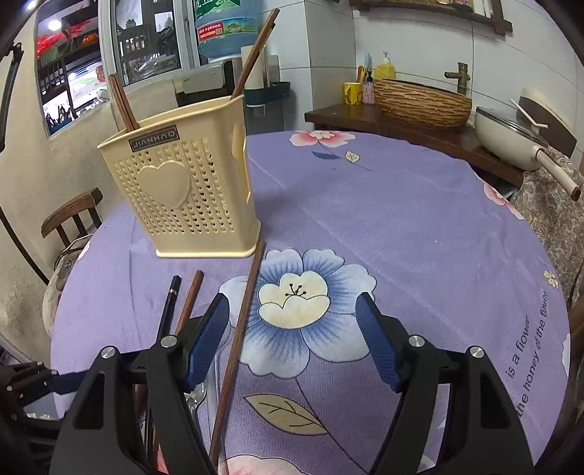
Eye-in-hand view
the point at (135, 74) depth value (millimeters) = 611
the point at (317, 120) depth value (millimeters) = 755
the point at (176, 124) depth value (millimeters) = 139
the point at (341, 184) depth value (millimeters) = 334
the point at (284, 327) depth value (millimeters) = 178
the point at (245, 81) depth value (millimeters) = 168
